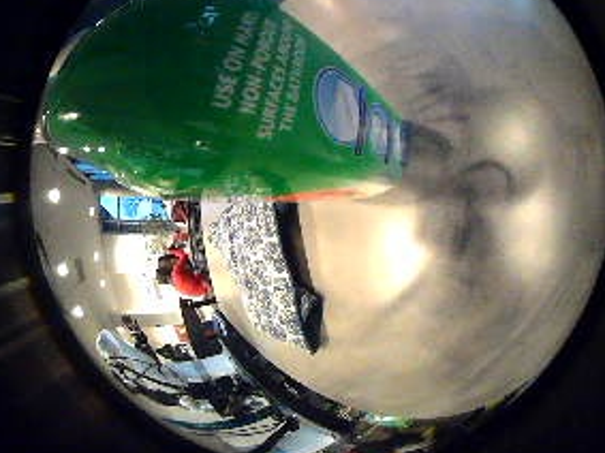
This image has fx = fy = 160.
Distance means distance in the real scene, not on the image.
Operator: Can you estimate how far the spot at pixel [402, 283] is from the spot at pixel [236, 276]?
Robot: 29.0 cm
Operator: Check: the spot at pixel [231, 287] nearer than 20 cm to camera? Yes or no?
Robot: no
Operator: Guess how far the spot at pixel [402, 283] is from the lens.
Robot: 12.1 cm
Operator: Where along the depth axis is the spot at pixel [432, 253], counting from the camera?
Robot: 10.0 cm
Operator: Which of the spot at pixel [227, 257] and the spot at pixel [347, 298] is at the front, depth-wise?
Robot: the spot at pixel [347, 298]
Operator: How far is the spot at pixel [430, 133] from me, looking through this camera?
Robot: 8.2 cm
